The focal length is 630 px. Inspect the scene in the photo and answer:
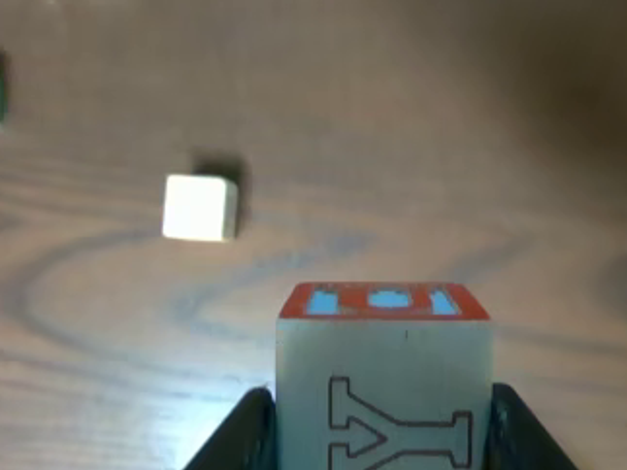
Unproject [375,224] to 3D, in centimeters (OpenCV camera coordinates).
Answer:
(3.5, -0.6, 34.3)

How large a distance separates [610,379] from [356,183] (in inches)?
6.75

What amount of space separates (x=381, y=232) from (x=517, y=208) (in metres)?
0.075

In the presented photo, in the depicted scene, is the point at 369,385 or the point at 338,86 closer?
the point at 369,385

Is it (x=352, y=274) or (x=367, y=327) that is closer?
(x=367, y=327)

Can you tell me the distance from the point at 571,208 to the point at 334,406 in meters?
0.281

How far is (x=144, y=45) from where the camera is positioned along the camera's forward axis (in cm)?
36.4

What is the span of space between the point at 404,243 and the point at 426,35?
11.7 cm

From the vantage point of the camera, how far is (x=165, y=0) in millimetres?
364

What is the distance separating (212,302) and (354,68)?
5.93 inches

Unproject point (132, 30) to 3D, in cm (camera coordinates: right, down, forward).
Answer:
(-10.2, -11.7, 36.5)

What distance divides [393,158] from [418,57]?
0.193 feet

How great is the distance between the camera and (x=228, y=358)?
0.349 m

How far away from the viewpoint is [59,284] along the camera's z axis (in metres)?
0.363

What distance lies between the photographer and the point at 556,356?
1.073ft

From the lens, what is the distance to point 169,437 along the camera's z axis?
1.150ft

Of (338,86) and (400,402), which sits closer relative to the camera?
(400,402)

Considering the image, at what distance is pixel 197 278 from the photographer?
35.4 cm

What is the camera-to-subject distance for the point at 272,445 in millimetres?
90

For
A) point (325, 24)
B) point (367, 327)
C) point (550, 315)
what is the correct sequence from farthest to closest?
1. point (325, 24)
2. point (550, 315)
3. point (367, 327)

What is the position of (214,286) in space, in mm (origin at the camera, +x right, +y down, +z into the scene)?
(-53, 28, 352)

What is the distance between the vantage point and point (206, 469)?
0.071 meters

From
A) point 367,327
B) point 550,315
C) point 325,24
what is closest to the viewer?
point 367,327
